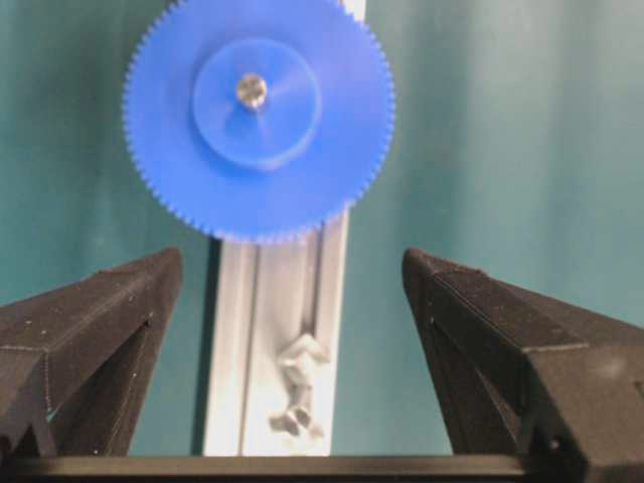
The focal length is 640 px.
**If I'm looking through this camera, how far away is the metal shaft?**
27.0 cm from the camera.

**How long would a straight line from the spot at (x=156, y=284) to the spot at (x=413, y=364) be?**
The distance is about 21.9 cm.

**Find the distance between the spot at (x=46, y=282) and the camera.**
I'd say 34.6 cm.

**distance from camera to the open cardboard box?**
The camera can't see the open cardboard box from here.

